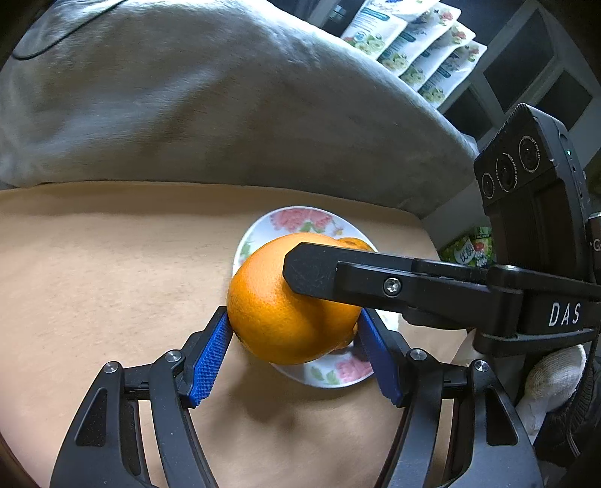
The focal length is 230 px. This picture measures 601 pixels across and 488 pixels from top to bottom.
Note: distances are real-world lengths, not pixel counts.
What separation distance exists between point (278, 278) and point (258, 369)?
0.380 ft

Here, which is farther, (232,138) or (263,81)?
(232,138)

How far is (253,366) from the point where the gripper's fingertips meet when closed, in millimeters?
79

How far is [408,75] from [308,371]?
1.642ft

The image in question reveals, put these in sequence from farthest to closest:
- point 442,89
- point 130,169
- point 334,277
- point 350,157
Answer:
point 442,89
point 350,157
point 130,169
point 334,277

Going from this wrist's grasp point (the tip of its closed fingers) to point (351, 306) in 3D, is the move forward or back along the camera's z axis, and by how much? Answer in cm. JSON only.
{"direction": "back", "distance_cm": 3.3}

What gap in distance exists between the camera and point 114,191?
0.567ft

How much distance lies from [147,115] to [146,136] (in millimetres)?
17

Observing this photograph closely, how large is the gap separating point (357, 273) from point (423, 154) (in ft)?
0.911

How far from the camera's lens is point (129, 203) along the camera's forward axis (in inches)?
7.06

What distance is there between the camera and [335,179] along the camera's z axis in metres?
0.270

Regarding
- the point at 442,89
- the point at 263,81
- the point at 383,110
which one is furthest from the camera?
the point at 442,89

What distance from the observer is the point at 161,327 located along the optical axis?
15.0 centimetres

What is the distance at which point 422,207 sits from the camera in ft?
1.263

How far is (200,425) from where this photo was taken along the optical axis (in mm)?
123

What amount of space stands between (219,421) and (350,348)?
0.134 metres

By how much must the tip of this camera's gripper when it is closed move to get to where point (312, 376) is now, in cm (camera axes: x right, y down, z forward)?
(1.3, 6.4, 2.7)

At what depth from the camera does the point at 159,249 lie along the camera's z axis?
0.178 metres

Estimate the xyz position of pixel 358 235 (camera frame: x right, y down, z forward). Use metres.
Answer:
(0.074, -0.015, 0.262)

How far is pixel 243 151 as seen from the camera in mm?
190

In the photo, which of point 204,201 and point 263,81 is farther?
point 204,201

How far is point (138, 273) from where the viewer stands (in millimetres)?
160

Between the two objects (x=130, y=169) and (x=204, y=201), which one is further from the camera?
(x=204, y=201)

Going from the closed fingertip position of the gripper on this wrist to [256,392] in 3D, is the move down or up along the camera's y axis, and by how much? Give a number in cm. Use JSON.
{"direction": "down", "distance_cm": 8.1}

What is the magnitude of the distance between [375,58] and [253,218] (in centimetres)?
33.1

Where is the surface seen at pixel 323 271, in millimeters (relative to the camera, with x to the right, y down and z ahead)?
(10, 8, 77)

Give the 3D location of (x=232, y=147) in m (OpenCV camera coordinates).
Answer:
(-0.054, -0.087, 0.180)
